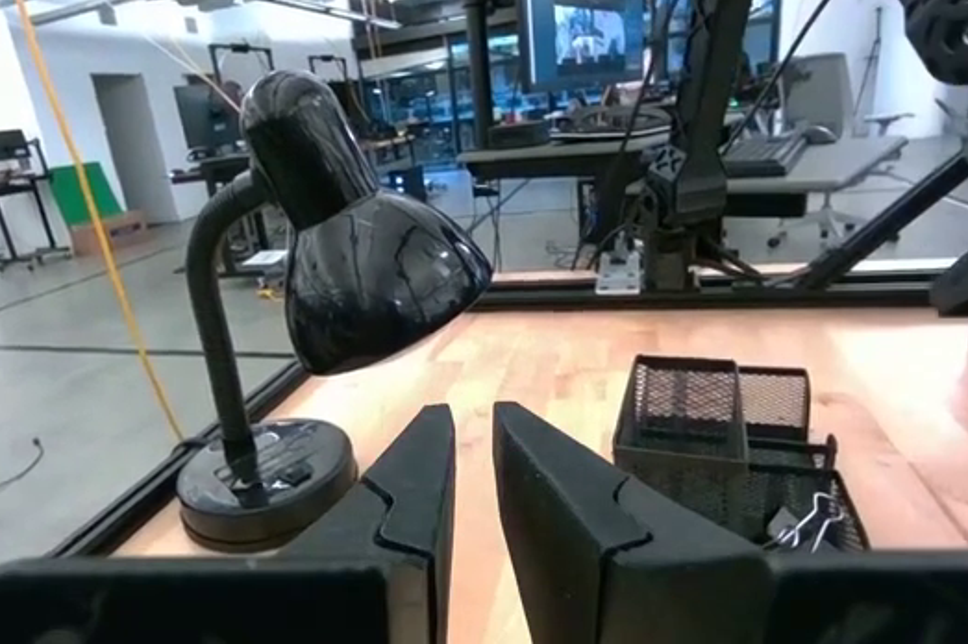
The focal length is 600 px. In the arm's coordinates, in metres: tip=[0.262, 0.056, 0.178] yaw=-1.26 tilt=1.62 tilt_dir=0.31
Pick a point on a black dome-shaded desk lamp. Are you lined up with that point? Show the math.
Black dome-shaded desk lamp: at (387, 265)
Spot straight below the gripper: below the image
Error right in the image ~ -0.026 m
Error up in the image ~ 0.220 m
Image right, in the arm's axes = (cos(yaw), sin(yaw)) = (cos(-1.26), sin(-1.26)) = (0.306, -0.952)
Image up, in the arm's axes = (-sin(yaw), cos(yaw)) = (0.952, 0.306)
Move = error right * image right + error up * image up = -0.026 * (0.306, -0.952) + 0.220 * (0.952, 0.306) = (0.201, 0.092) m
Goal = tip + move = (0.262, 0.056) + (0.201, 0.092) = (0.463, 0.148) m
Length of the move = sqrt(0.201**2 + 0.092**2) = 0.221 m
Lined up (within 0.02 m)? 0.221 >= 0.02, so no
